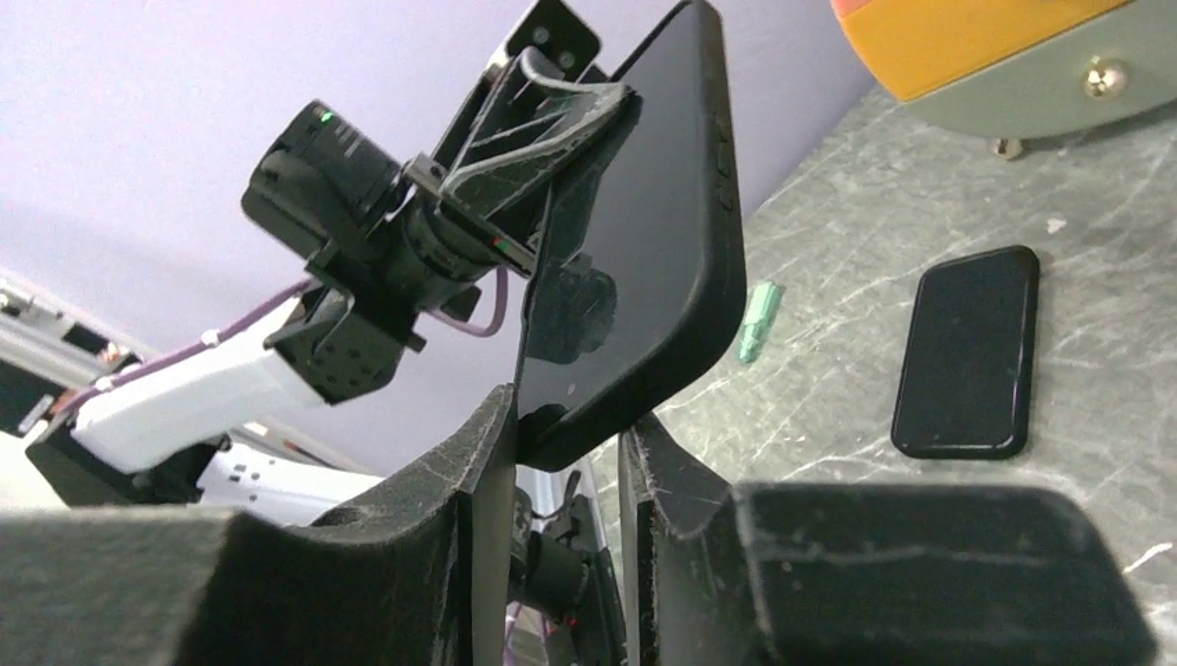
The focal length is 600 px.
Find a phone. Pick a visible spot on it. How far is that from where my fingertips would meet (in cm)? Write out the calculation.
Where the fingertips would meet: pixel (576, 406), depth ~ 14.9 cm
Phone: pixel (962, 405), depth ~ 36.3 cm
Forward = object depth - fingertip depth = 36.3 - 14.9 = 21.4 cm
Right of the fingertips ~ 22.6 cm
Down from the fingertips ~ 2.7 cm
Distance = sqrt(forward**2 + right**2 + down**2) = sqrt(21.4**2 + 22.6**2 + 2.7**2) = 31.2 cm
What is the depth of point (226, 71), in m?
0.61
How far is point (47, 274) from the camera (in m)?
0.69
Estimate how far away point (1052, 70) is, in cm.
37.0
